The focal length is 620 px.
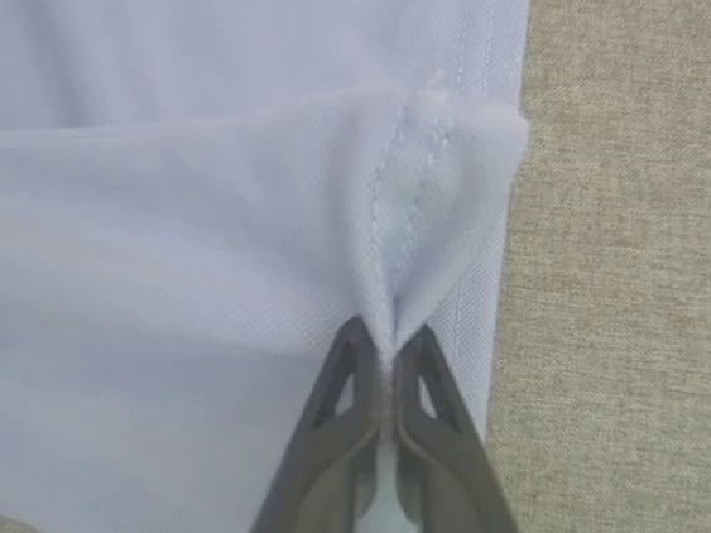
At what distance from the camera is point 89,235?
0.479ft

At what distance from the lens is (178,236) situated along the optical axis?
14.4cm

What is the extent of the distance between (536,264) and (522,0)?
0.064m

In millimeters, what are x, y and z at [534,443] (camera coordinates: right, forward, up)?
(42, 144, -42)

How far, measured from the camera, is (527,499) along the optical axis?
143 mm

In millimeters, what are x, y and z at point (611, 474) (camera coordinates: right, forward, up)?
(59, 142, -48)

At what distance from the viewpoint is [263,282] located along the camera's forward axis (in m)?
0.140

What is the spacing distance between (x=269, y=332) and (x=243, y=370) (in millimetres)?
12

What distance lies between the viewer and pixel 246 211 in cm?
13.9

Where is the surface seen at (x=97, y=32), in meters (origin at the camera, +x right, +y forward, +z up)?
(-0.064, 0.154, 0.058)

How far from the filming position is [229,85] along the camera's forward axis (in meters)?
0.151

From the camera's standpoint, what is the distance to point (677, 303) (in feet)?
0.477

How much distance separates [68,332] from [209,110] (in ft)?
0.205

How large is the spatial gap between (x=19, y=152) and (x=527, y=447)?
0.140m

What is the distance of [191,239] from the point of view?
0.143 meters

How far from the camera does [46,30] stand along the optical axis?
157 mm

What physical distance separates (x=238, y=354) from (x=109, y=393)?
1.35 inches

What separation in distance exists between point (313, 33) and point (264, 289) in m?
0.064
